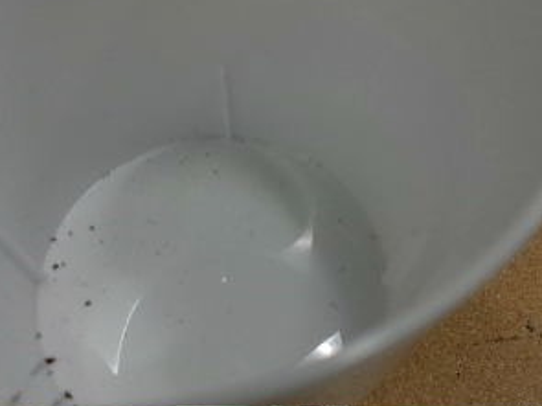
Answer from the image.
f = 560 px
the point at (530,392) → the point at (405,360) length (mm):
71
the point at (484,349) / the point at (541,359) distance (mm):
32
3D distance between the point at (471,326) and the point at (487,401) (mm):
45
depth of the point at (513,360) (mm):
332
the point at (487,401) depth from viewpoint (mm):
320
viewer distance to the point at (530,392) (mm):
321
